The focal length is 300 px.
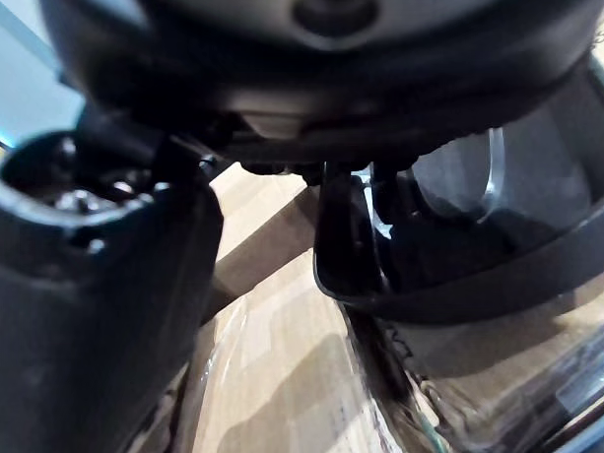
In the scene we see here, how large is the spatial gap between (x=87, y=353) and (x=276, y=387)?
0.402 ft

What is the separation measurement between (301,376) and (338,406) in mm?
25

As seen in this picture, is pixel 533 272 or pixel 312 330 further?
pixel 312 330

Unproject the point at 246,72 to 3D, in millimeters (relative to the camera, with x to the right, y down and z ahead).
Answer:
(-8, -23, 46)

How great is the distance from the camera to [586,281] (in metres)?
0.095

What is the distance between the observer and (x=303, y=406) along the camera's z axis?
0.129 m

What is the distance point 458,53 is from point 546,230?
0.317ft

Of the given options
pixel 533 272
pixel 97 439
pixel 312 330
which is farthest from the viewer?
pixel 312 330

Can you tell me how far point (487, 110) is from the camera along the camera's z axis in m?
0.054

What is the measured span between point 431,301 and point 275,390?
89 mm

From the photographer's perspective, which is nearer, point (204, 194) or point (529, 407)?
point (204, 194)

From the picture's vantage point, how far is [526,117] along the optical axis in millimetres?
139

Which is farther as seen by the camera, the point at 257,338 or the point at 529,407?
the point at 257,338

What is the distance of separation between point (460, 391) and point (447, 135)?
3.38 inches

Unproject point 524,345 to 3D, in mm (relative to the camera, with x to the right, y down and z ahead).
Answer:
(73, 39, 96)

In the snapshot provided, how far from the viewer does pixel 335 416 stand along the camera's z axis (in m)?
0.117

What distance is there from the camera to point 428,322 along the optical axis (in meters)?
0.113

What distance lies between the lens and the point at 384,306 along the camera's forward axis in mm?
110

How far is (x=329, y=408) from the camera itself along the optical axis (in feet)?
0.395

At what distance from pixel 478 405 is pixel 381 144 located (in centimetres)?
8.9

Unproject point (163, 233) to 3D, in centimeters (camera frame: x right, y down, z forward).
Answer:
(-2.3, 0.1, 5.0)

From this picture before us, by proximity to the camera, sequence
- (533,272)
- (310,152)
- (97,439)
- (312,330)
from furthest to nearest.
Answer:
(312,330)
(533,272)
(310,152)
(97,439)

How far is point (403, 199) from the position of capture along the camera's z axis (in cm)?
15.8
